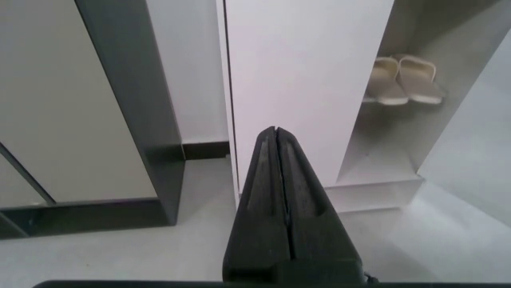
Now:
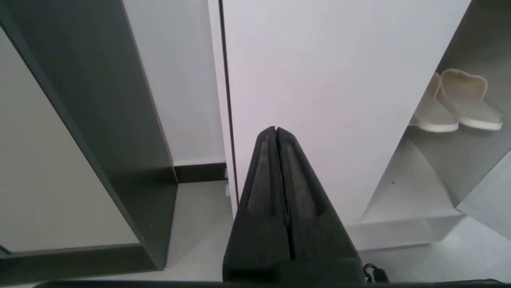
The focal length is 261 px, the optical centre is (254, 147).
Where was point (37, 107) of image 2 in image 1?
[94, 79]
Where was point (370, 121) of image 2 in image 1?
[333, 92]
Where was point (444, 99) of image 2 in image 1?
[400, 81]
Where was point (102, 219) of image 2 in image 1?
[130, 174]
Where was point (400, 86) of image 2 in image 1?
[352, 65]
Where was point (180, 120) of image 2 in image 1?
[189, 103]
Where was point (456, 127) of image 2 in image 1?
[406, 101]
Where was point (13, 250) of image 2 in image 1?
[58, 200]
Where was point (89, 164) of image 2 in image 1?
[124, 125]
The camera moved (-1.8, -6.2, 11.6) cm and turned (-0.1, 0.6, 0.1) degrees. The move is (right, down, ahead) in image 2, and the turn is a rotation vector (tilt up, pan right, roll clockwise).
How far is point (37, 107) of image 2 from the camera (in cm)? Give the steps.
In image 1: (94, 79)
Lens distortion: small
With the camera's turn undone = (94, 79) rotated by (0.1, -0.6, -0.1) degrees = (90, 78)
Parallax in x = 90 − 37 = 53 px
Pixels from centre = 90 − 254 = -164 px
Depth = (focal length × move right − pixels from centre × move ahead) / parallax = (261 × (-1.8) − (-164) × 11.6) / 53 = (-469.8 − (-1902.4)) / 53 = 1432.6 / 53 = 27.0 cm
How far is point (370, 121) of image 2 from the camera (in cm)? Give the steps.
In image 1: (333, 92)
Lens distortion: small
With the camera's turn undone = (333, 92) rotated by (0.1, -0.6, -0.1) degrees = (330, 92)
Parallax in x = 330 − 370 = -40 px
Pixels from centre = 330 − 254 = 76 px
Depth = (focal length × move right − pixels from centre × move ahead) / parallax = (261 × (-1.8) − 76 × 11.6) / (-40) = (-469.8 − 881.6) / (-40) = -1351.4 / (-40) = 33.8 cm
